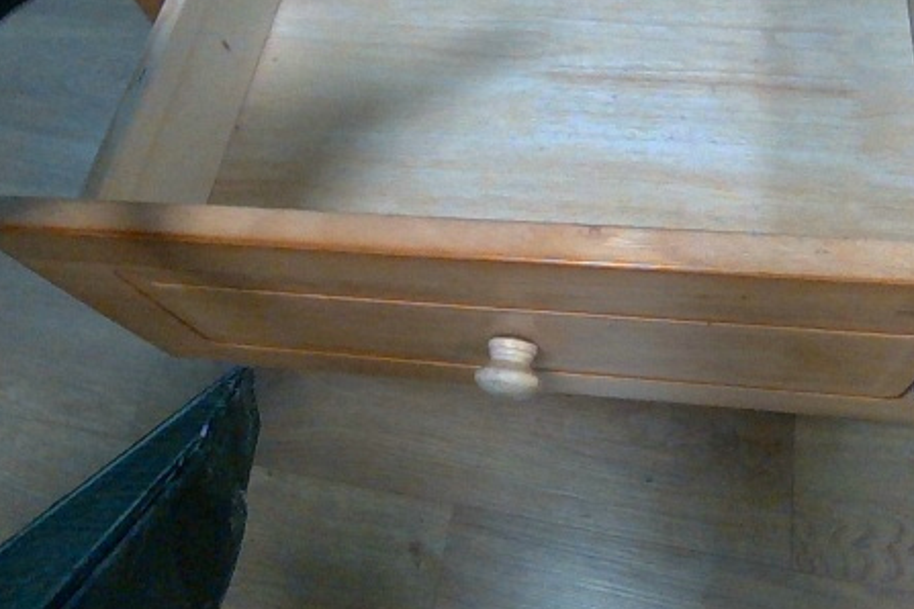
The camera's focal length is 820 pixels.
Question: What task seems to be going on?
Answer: Opening or closing a drawer

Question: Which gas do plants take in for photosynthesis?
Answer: Carbon dioxide

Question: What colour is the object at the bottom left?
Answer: Dark green or black

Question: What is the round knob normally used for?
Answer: It is used for gripping to pull the furniture open or push it shut.

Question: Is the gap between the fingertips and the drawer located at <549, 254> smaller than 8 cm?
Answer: nope

